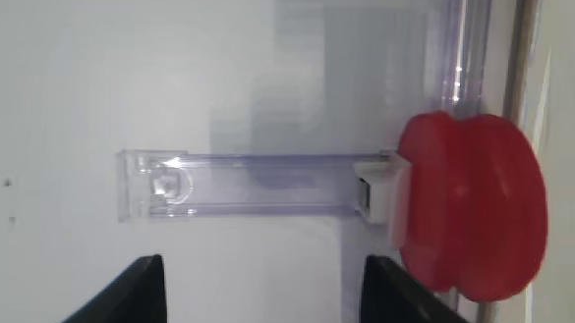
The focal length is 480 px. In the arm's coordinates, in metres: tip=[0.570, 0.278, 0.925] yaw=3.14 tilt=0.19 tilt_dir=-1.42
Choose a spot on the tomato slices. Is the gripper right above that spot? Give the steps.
Tomato slices: at (472, 207)
Where the gripper would land: (269, 166)
Error right in the image ≈ 0.079 m
Error up in the image ≈ -0.002 m
Image right, in the arm's axes = (cos(yaw), sin(yaw)) = (cos(3.14), sin(3.14)) = (-1.000, 0.002)
Image up, in the arm's axes = (-sin(yaw), cos(yaw)) = (-0.002, -1.000)
Move = error right × image right + error up × image up = 0.079 × (-1.000, 0.002) + (-0.002) × (-0.002, -1.000) = (-0.079, 0.002) m
Target = tip + move = (0.570, 0.278) + (-0.079, 0.002) = (0.491, 0.280) m
Distance to move = √((-0.079)² + 0.002²) = 0.079 m
Lined up (within 0.02 m)? 0.079 ≥ 0.02, so no
